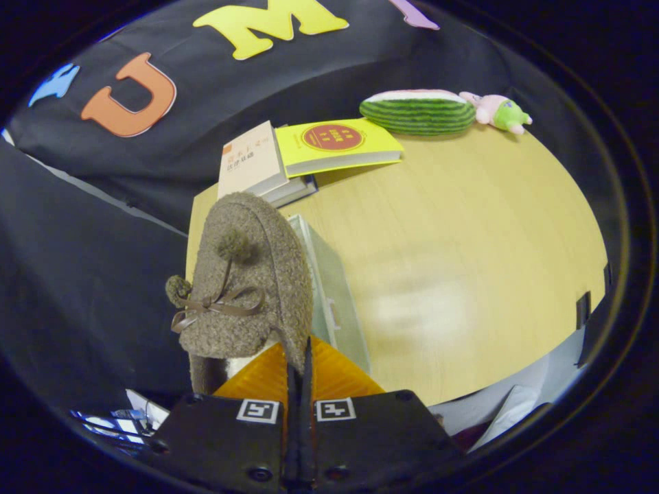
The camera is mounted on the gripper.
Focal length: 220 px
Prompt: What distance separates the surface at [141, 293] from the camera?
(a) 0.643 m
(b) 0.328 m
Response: (a) 0.643 m

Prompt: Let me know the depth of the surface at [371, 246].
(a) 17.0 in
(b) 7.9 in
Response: (a) 17.0 in

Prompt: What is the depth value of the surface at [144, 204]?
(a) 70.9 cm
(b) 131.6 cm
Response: (a) 70.9 cm

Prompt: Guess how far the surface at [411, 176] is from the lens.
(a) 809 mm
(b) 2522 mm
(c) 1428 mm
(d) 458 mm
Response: (d) 458 mm

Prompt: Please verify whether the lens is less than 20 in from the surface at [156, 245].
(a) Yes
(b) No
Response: (b) No

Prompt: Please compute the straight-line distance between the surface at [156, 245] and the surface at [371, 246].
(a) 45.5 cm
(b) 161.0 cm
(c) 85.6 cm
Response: (c) 85.6 cm

